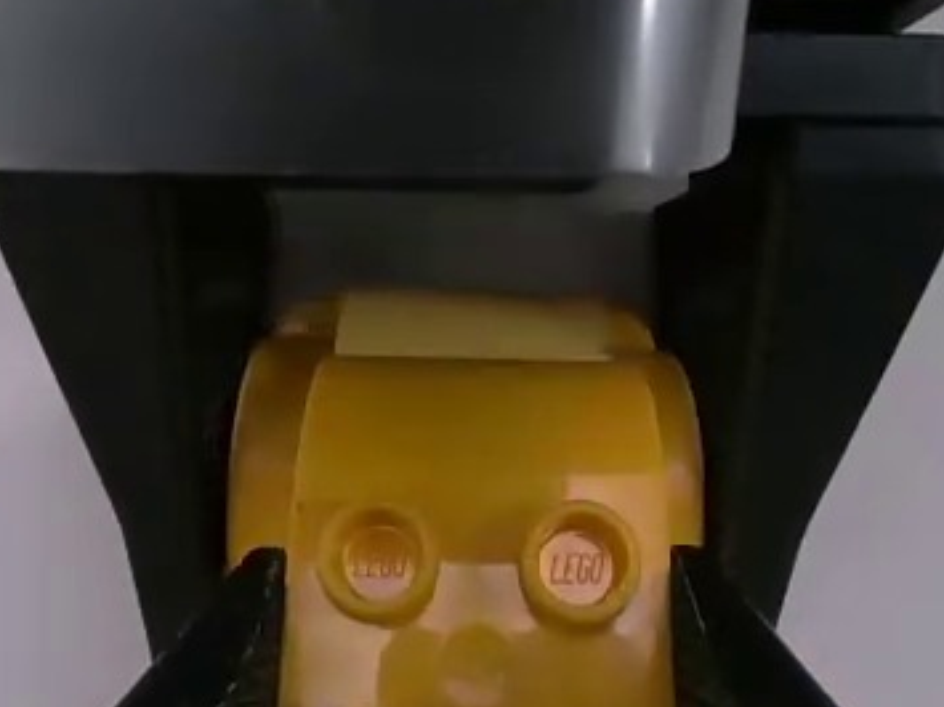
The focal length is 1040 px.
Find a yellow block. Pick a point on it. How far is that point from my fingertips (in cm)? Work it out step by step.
Where the fingertips would meet: at (461, 612), depth ≈ 9.5 cm
Yellow block: at (472, 471), depth ≈ 9.4 cm
Ahead = object depth - fingertip depth = 9.4 - 9.5 = -0.1 cm
Right of the fingertips ≈ 0.1 cm
Down from the fingertips ≈ -1.3 cm
Distance = √(ahead² + right² + down²) = √((-0.1)² + 0.1² + (-1.3)²) = 1.3 cm
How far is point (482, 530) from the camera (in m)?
0.091
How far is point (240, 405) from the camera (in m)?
0.113
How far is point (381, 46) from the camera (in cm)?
6.9
